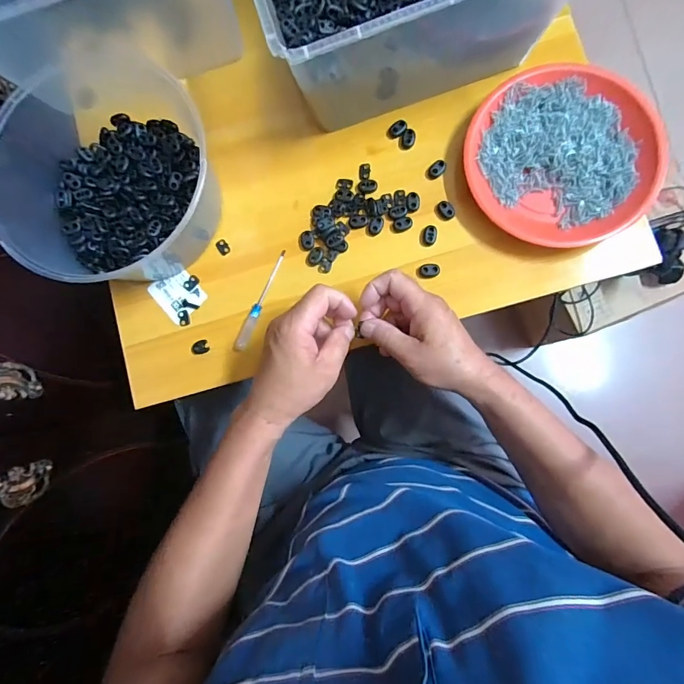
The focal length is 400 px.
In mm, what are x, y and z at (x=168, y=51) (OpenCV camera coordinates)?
(-227, -381, 520)

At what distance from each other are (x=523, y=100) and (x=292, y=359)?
37.9 centimetres

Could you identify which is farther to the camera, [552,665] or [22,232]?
[22,232]

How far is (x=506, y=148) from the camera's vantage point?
0.431 m

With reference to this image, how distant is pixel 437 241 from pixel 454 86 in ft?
0.614

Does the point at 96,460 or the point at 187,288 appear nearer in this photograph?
the point at 187,288

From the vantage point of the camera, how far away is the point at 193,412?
1.873ft

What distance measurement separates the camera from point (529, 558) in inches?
9.48

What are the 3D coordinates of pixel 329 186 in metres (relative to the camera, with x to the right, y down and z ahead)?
(-0.015, -0.181, 0.462)

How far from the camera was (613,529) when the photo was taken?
323 millimetres

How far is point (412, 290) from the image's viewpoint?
36.3 cm

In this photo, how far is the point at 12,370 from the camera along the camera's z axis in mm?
447

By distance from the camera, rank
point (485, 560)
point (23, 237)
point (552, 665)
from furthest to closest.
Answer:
1. point (23, 237)
2. point (485, 560)
3. point (552, 665)

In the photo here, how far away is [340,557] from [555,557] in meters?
0.149

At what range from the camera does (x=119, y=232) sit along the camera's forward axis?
0.450m

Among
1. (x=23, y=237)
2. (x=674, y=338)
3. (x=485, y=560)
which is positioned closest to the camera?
(x=485, y=560)

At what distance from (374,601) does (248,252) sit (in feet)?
1.211

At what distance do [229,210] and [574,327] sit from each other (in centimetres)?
60.1

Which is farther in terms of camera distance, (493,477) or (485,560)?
(493,477)

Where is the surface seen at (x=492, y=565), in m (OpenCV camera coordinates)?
(0.091, 0.136, 0.240)

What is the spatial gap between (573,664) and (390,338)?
0.250 metres

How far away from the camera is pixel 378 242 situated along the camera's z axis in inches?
17.79

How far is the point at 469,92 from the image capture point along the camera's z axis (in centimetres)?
46.2
